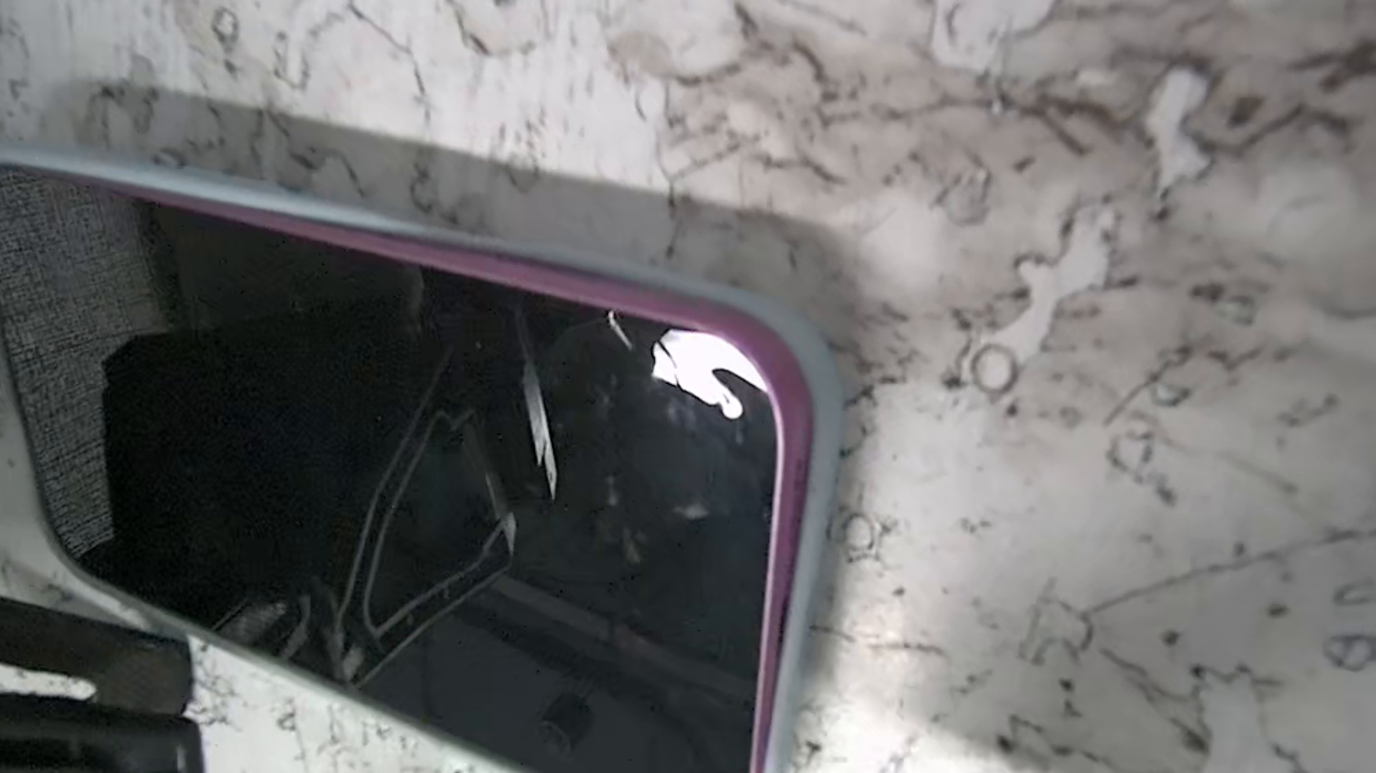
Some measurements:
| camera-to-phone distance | 13.3 cm |
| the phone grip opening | 7.4 cm |
